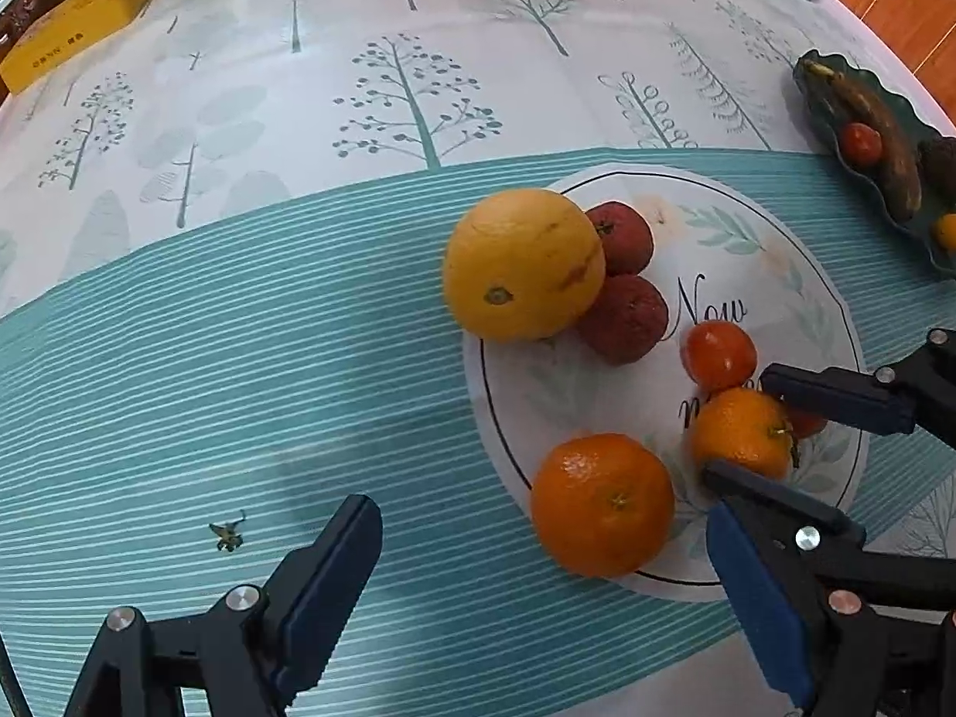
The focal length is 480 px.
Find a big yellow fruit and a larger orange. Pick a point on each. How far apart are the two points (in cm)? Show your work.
Big yellow fruit: at (522, 261), depth ~ 13.7 cm
Larger orange: at (604, 507), depth ~ 13.1 cm
Offset across the image ~ 7.4 cm
Depth offset = 13.7 - 13.1 = 0.6 cm
Distance = sqrt(offset across the image**2 + depth offset**2) = sqrt(7.4**2 + 0.6**2) = 7.4 cm
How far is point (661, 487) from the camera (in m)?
0.14
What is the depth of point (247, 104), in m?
0.20
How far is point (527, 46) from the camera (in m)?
0.24
